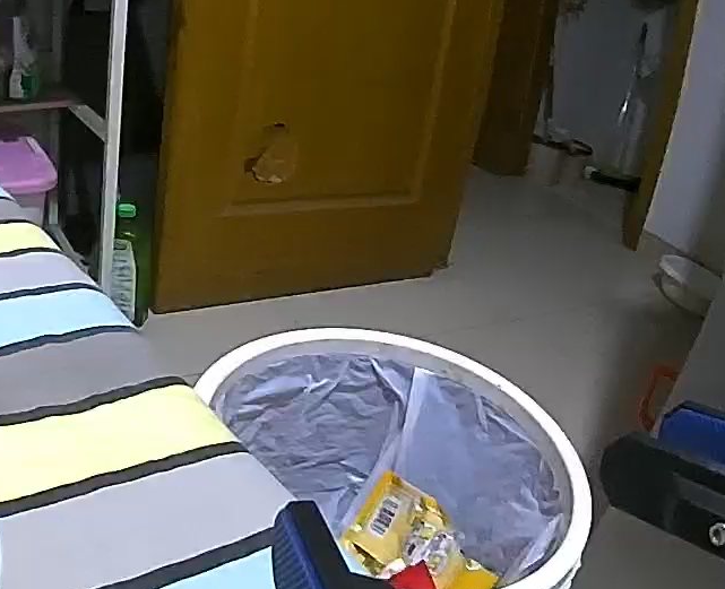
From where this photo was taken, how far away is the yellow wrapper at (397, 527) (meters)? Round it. 0.48 meters.
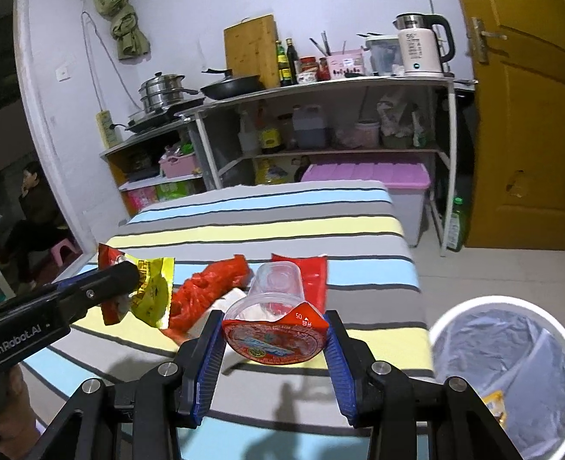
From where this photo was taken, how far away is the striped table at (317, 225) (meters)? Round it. 0.40 meters.
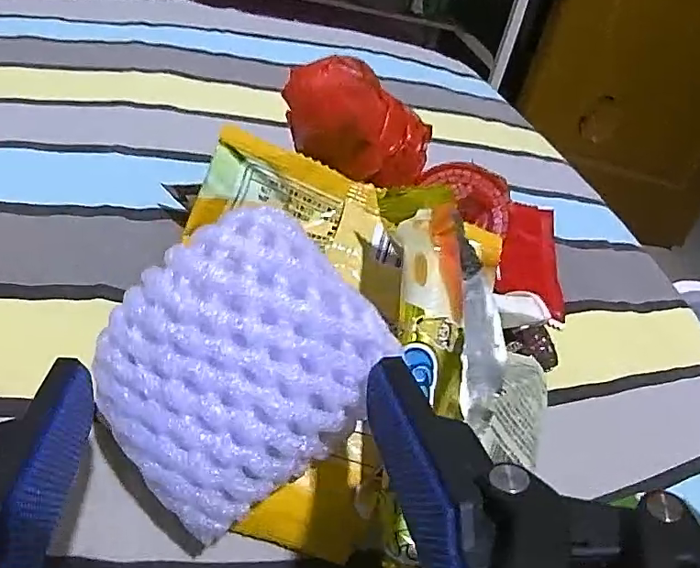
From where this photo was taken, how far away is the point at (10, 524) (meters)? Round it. 0.06 meters.
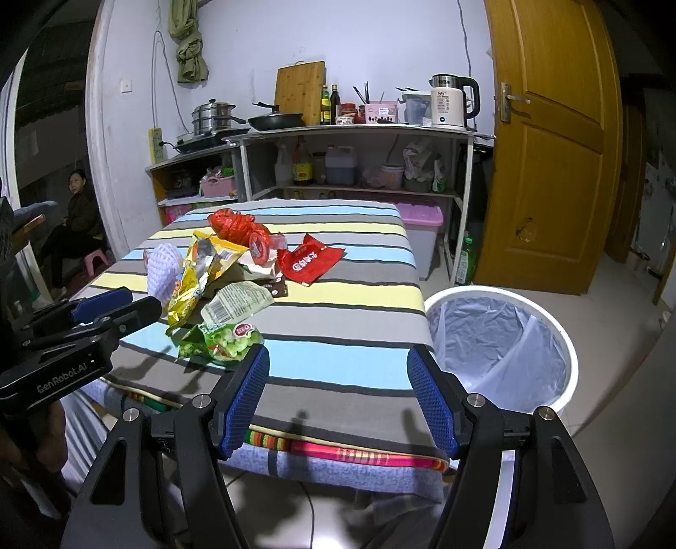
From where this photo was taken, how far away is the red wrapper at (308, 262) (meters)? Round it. 0.36 meters.
